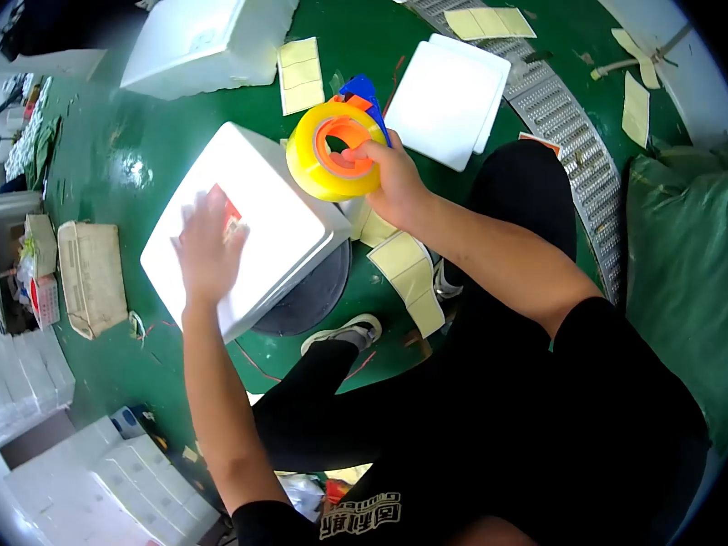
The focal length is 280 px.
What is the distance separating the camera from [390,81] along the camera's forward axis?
0.701 meters

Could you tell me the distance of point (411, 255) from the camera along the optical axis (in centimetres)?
78.3

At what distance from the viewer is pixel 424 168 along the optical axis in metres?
0.722

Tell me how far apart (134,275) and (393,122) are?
1.376 meters

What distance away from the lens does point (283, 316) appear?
59.8cm

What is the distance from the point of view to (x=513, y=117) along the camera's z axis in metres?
0.654

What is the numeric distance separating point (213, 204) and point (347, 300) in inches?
21.93

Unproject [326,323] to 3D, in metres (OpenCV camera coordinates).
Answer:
(-0.123, 0.167, 0.904)

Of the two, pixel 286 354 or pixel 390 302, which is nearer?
pixel 390 302

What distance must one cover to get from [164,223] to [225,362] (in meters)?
0.284

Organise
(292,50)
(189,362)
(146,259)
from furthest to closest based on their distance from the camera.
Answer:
(292,50), (146,259), (189,362)

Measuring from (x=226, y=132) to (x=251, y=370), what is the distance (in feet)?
3.032

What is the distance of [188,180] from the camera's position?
1.261 ft

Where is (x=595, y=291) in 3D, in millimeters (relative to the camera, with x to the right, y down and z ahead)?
(282, 22, 252)

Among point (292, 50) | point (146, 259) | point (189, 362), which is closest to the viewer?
point (189, 362)

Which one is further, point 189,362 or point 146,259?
point 146,259

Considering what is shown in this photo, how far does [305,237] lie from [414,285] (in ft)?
1.572

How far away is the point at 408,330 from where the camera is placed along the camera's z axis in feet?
2.720

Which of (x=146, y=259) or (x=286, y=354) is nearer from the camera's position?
(x=146, y=259)

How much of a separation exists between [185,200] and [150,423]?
2110 mm

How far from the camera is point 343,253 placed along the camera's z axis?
0.557m

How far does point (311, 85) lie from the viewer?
749 millimetres

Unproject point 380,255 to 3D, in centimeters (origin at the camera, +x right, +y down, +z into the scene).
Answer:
(4.8, -4.9, 80.0)
